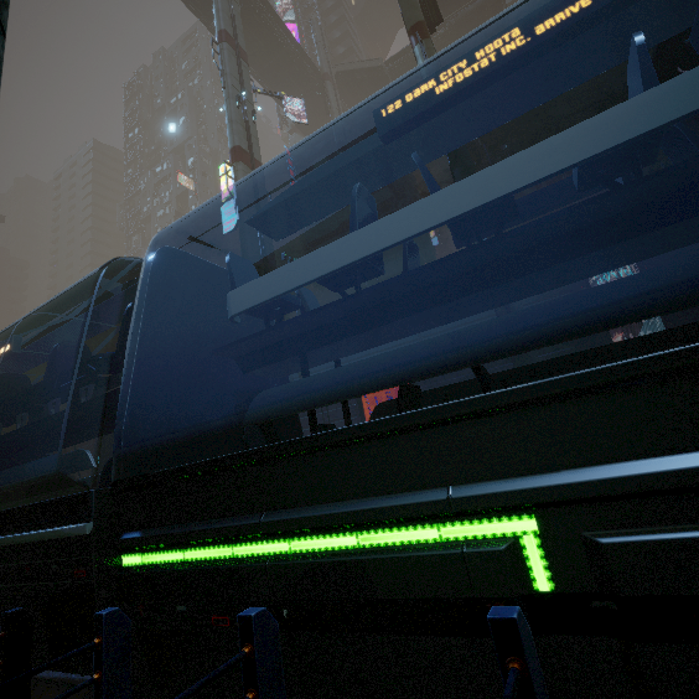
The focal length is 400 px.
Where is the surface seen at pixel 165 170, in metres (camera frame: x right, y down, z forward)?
(-31.71, -30.86, 66.78)

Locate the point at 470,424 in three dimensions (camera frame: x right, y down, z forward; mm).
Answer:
(646, 400, 2152)

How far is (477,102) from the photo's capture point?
369cm

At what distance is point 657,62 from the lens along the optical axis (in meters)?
12.5

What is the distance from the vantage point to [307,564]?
8.11ft

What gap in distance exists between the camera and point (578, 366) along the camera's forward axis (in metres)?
4.09

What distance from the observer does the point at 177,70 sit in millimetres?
74633

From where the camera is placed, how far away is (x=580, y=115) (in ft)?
113

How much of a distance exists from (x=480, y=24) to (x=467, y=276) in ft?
151

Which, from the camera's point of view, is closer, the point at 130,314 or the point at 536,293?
the point at 536,293

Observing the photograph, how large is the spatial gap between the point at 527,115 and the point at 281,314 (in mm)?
46133

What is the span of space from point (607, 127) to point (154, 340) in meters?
4.15

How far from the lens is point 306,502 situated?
2576 millimetres

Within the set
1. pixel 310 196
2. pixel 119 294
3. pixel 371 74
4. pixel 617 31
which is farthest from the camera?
pixel 371 74

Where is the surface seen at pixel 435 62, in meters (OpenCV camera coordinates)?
(3.55, -11.87, 16.08)

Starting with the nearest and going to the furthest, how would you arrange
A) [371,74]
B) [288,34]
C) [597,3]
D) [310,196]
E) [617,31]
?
1. [597,3]
2. [617,31]
3. [310,196]
4. [288,34]
5. [371,74]

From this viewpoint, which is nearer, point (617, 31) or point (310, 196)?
point (617, 31)

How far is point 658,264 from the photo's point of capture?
72.0ft

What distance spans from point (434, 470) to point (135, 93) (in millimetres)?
101351

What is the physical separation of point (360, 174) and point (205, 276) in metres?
2.32

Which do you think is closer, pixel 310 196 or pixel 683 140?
pixel 683 140

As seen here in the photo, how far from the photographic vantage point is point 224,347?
3.99 metres

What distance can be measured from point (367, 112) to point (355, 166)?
169 ft
